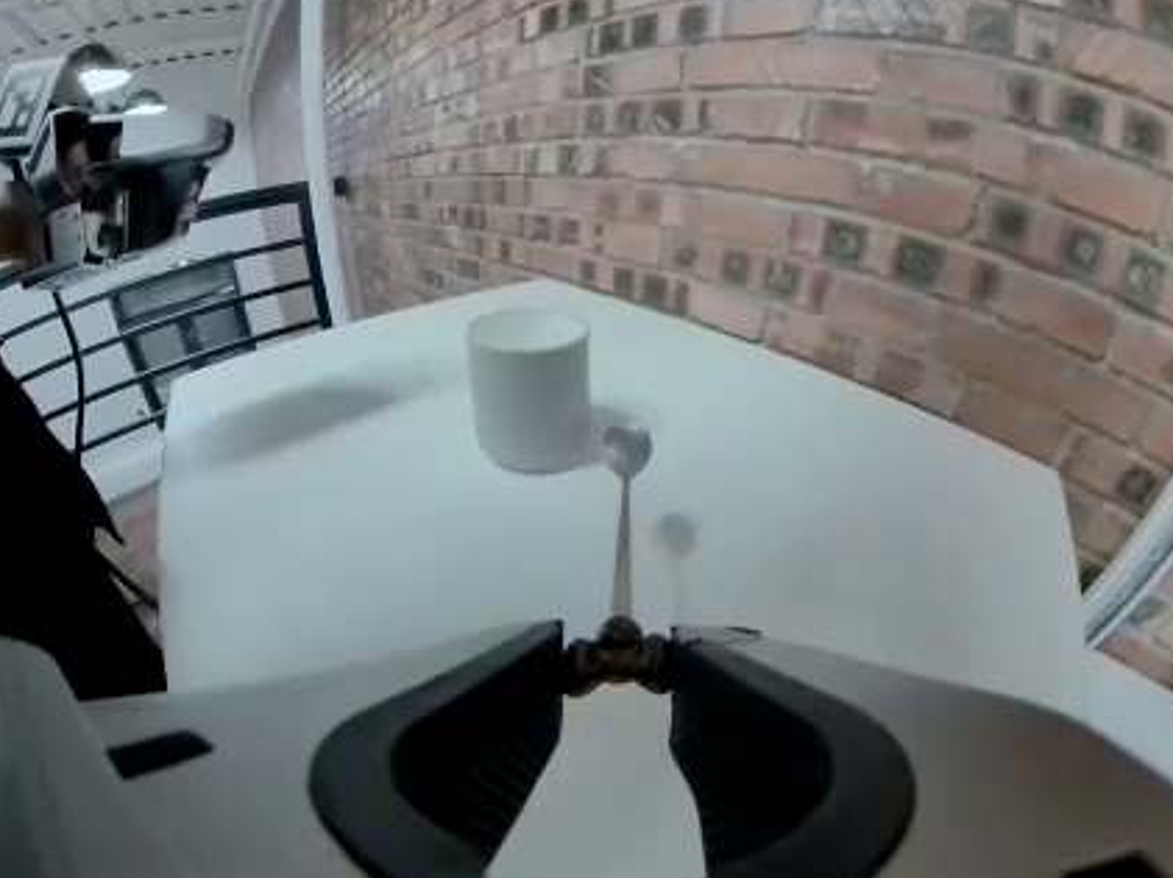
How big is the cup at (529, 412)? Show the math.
Real size ≈ 12.2 cm
Opposite edges: (529, 310), (529, 472)
Size in the image = 472 − 310 = 162 px
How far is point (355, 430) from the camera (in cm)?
32.3
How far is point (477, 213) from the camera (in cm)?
87.1
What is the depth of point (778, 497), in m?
0.284
